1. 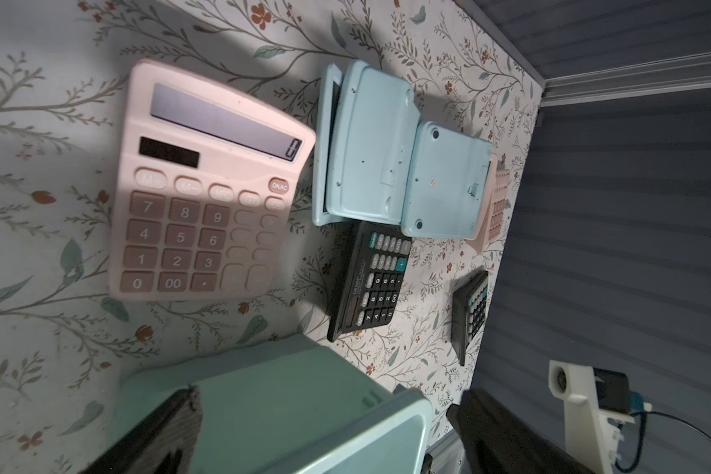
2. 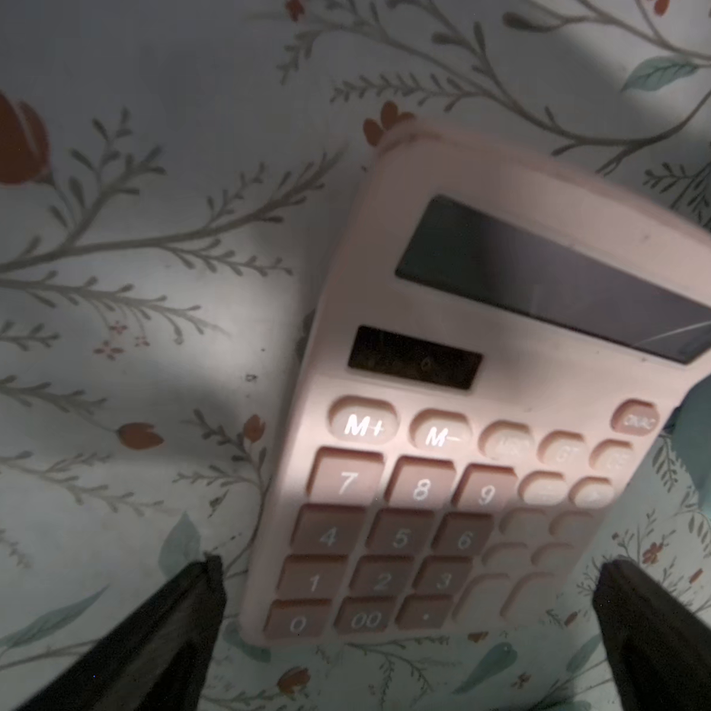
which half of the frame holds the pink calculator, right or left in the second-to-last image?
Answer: left
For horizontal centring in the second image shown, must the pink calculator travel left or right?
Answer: left
